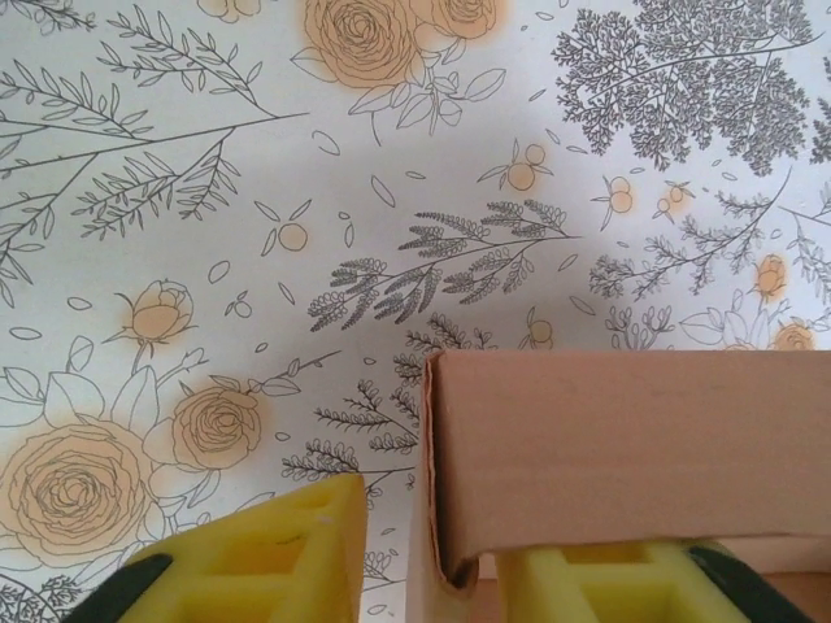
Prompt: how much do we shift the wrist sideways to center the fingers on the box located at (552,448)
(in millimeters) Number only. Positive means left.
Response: -19

